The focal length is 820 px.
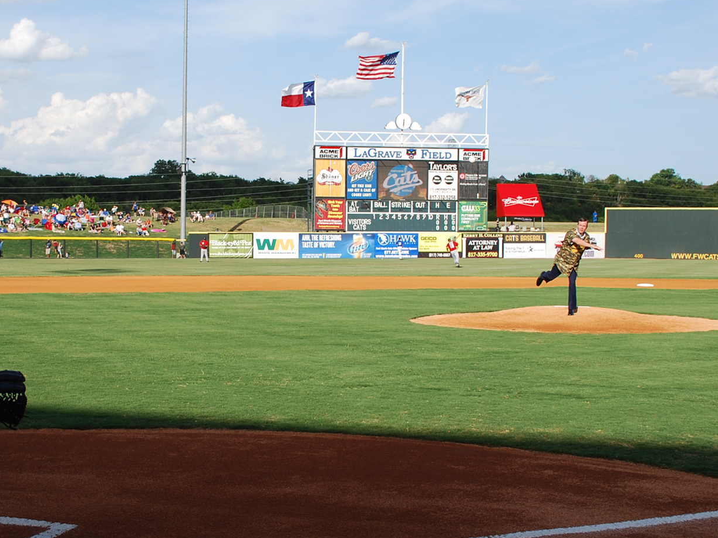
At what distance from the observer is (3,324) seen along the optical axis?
50.7ft

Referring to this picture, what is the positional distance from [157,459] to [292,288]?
2097 centimetres

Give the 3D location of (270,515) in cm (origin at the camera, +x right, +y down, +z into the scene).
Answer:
(-56, 155, 508)

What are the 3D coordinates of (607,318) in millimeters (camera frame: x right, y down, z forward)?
(4763, 968, 16444)

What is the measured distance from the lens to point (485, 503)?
5442 mm

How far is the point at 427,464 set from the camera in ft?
21.0

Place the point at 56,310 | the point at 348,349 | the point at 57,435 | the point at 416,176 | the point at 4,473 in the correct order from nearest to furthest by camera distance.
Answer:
the point at 4,473 → the point at 57,435 → the point at 348,349 → the point at 56,310 → the point at 416,176

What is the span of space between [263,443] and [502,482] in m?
2.12

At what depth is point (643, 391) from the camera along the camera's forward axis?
974 centimetres

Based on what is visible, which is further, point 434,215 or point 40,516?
point 434,215

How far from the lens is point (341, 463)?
254 inches

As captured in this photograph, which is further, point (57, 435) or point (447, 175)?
point (447, 175)

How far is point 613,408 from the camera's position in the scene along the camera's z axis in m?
8.70

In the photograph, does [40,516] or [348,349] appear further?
[348,349]

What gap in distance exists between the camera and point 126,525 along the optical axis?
189 inches

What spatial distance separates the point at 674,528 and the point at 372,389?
4920mm

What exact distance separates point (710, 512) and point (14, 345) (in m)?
10.6

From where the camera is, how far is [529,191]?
66.7m

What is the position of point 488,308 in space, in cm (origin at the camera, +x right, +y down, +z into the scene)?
(307, 96, 2020)

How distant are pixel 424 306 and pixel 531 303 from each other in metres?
2.82

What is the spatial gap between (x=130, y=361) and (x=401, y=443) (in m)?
5.65

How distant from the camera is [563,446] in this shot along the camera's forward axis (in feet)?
23.4

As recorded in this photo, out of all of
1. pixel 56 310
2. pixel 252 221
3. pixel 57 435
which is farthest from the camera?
pixel 252 221
